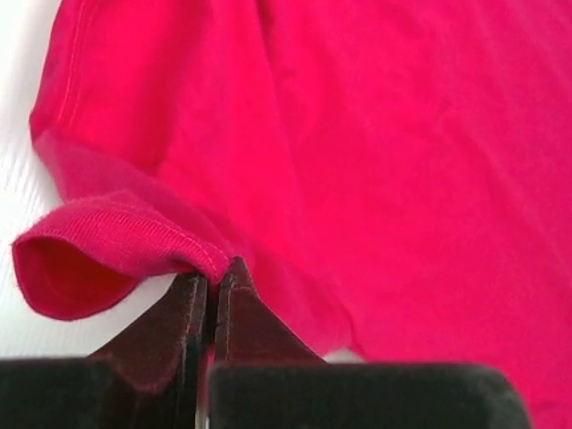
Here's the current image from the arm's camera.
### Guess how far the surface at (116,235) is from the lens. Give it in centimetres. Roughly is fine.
13 centimetres.

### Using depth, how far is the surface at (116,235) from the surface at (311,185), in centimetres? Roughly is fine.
22 centimetres.

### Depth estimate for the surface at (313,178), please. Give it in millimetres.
346 millimetres.

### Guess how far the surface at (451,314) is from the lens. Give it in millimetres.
379 millimetres.

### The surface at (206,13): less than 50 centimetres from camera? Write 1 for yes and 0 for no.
1

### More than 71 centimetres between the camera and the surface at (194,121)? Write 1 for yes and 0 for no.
0

